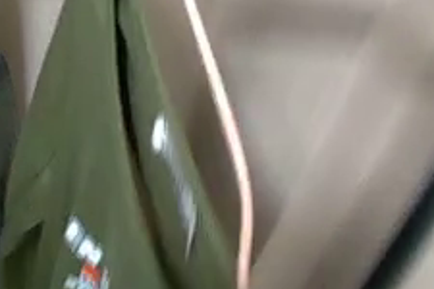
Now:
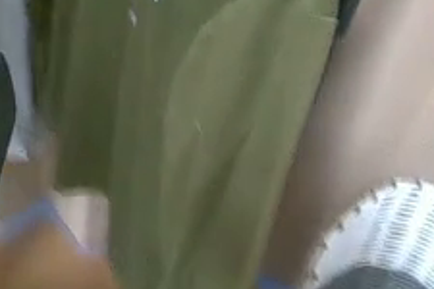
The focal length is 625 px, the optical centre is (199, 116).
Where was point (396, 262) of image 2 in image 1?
out of view
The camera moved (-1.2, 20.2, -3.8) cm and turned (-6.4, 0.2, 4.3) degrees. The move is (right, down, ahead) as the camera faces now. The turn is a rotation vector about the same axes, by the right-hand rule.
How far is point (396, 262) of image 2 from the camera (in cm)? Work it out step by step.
In image 1: out of view, so can't triangulate
Depth by eye: about 86.3 cm
